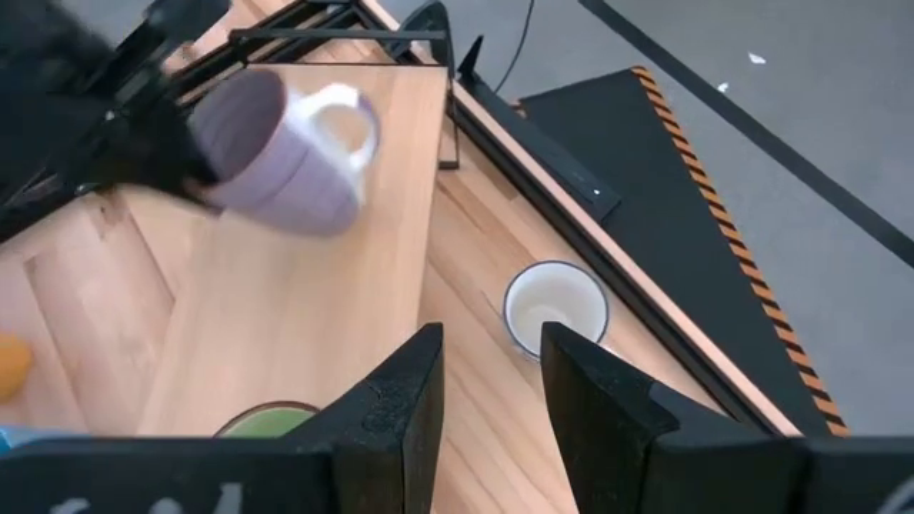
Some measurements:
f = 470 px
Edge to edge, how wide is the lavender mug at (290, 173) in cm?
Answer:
around 11.0 centimetres
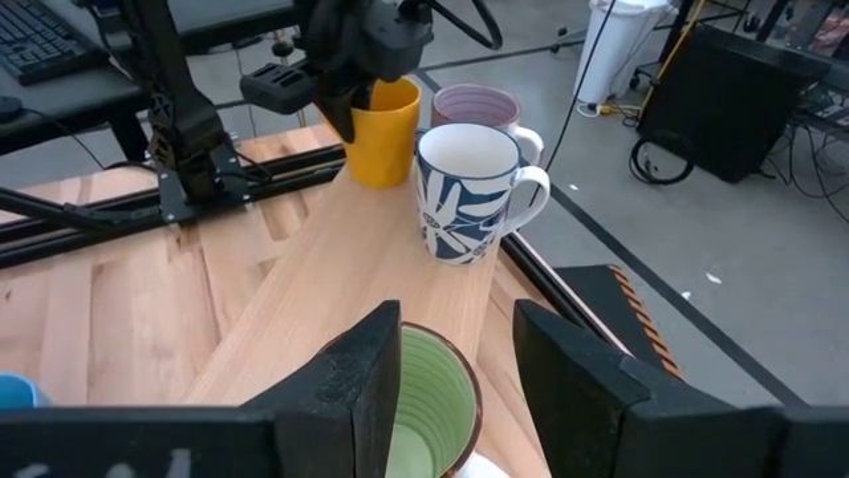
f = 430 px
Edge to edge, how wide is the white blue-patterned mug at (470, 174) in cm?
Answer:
around 10.5 centimetres
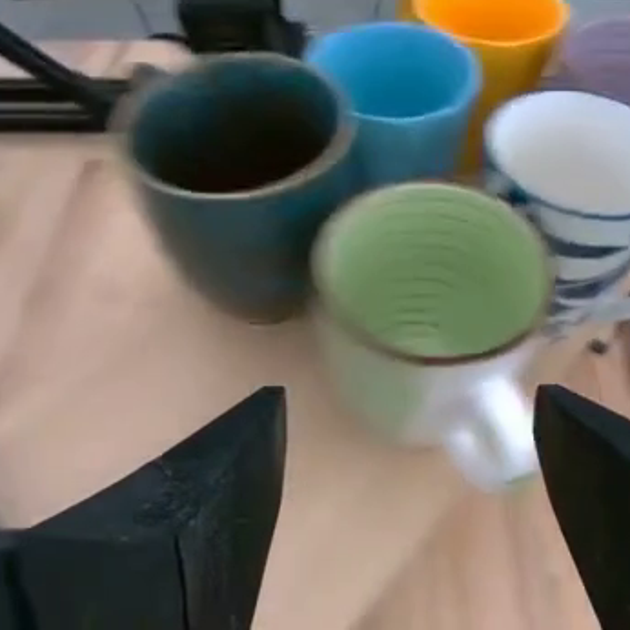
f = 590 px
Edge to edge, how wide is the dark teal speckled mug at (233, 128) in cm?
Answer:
around 9.1 centimetres
